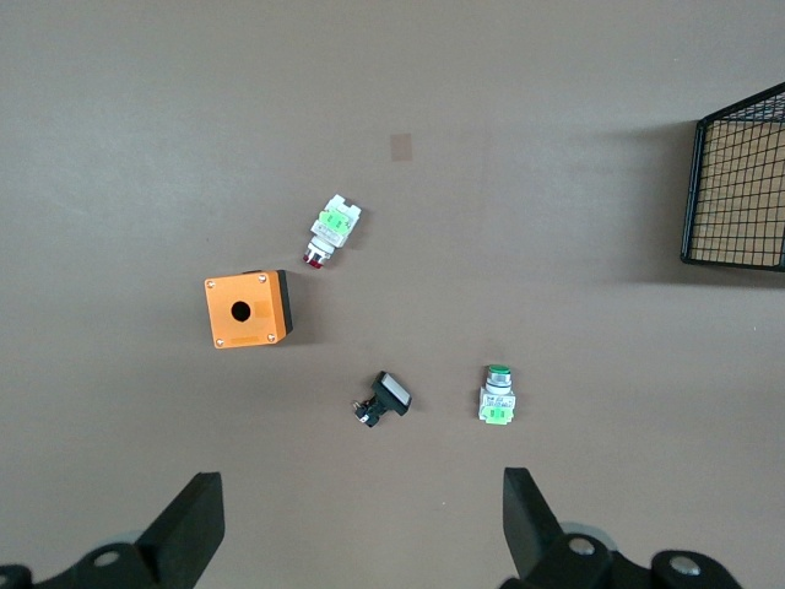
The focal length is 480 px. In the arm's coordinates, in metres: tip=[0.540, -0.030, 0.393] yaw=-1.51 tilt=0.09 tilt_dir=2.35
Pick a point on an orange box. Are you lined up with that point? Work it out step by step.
Orange box: pixel (249, 312)
Where the gripper would land: (410, 302)
Error right in the picture ≈ -0.174 m
Error up in the picture ≈ -0.002 m
Picture right, in the arm's axes = (cos(yaw), sin(yaw)) = (cos(-1.51), sin(-1.51)) = (0.061, -0.998)
Picture up, in the arm's axes = (-sin(yaw), cos(yaw)) = (0.998, 0.061)
Move = error right · picture right + error up · picture up = -0.174 · (0.061, -0.998) + (-0.002) · (0.998, 0.061) = (-0.013, 0.174) m
New position = tip + move = (0.540, -0.030) + (-0.013, 0.174) = (0.527, 0.144) m
Distance to move = √((-0.013)² + 0.174²) = 0.174 m
Lined up (within 0.02 m)? 0.174 ≥ 0.02, so no
